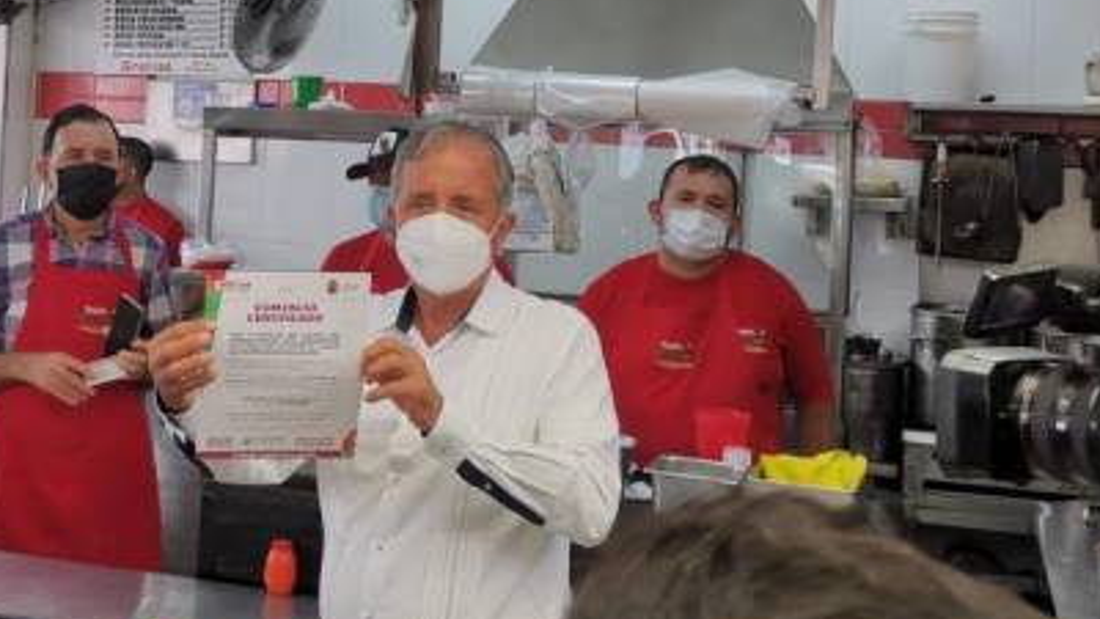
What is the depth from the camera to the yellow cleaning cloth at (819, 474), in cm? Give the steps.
Edges: (756, 465), (867, 473)
Real size parallel to the image plane: about 24.5 cm
Size in pixels = sqrt((867 - 756)^2 + (473 - 465)^2) = 111 px
Focal length: about 1550 px
Distance from the camera = focal length * real size / size in pixels = 1550 * 24.5 / 111 = 342.1 cm
